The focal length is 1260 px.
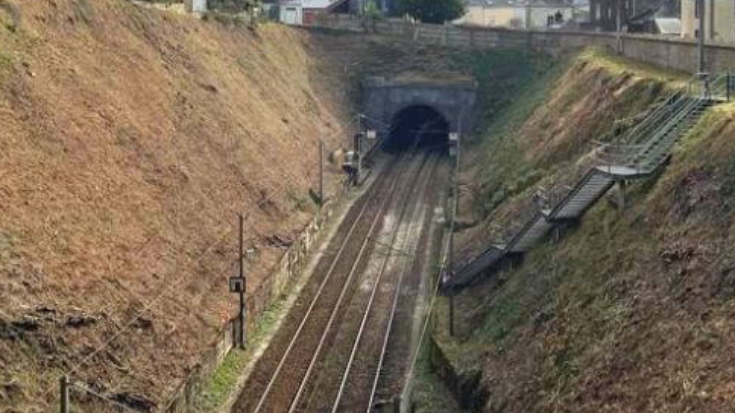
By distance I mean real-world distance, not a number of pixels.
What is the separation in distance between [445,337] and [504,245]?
13.3ft

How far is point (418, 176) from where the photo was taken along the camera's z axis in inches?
2699

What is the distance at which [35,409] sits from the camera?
75.7 feet

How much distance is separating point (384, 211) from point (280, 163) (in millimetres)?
5953

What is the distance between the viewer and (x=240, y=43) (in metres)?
69.3

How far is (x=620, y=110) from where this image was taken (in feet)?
151

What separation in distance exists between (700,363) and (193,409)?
12.7 metres

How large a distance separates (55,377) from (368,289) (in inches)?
760

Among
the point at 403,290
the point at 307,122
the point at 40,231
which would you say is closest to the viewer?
the point at 40,231

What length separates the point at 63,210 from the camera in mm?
30922

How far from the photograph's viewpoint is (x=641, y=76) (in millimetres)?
48728

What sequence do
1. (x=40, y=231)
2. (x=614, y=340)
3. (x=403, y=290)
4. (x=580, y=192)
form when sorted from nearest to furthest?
1. (x=614, y=340)
2. (x=40, y=231)
3. (x=580, y=192)
4. (x=403, y=290)

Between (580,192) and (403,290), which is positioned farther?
(403,290)

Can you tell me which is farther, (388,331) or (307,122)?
(307,122)

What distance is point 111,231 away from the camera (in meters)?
32.6

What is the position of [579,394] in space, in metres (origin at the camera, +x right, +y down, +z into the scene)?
(3.78, 3.37, 23.52)

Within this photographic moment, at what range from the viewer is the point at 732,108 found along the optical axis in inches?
1311

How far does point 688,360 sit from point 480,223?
25902mm

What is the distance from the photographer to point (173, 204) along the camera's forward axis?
3851 centimetres

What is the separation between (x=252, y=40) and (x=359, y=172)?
487 inches

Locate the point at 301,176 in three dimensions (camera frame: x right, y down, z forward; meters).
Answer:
(-2.93, -1.31, 55.86)

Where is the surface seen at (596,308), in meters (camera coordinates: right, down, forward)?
(4.67, 2.10, 26.84)

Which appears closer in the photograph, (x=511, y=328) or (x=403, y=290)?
(x=511, y=328)
